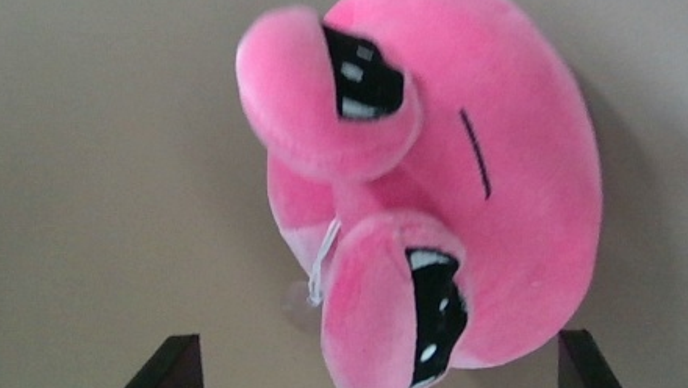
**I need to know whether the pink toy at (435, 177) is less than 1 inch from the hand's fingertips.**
No

